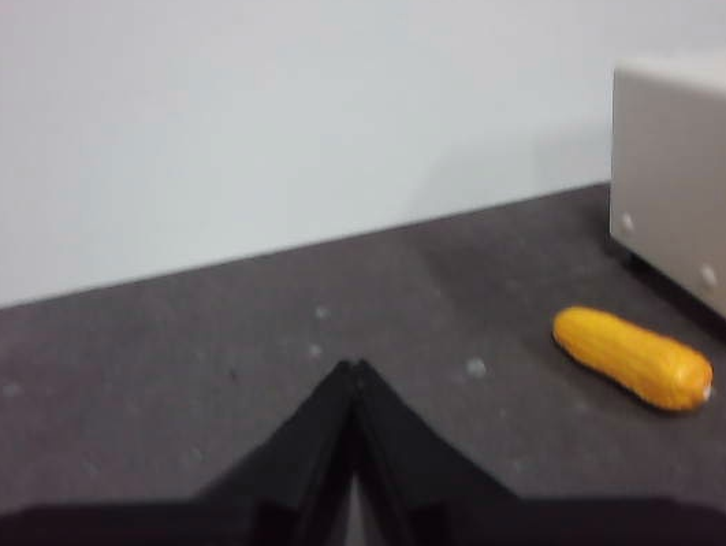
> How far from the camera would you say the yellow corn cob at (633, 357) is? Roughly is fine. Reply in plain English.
The z-distance from the camera to the yellow corn cob at (633, 357) is 44 centimetres.
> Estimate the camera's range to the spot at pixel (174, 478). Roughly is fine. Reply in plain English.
The distance between the lens and the spot at pixel (174, 478) is 45 centimetres.
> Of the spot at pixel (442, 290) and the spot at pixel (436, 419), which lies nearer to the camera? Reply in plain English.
Out of the spot at pixel (442, 290) and the spot at pixel (436, 419), closest to the camera is the spot at pixel (436, 419).
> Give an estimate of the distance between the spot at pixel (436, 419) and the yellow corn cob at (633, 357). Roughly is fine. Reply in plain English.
The straight-line distance between the spot at pixel (436, 419) and the yellow corn cob at (633, 357) is 15 centimetres.
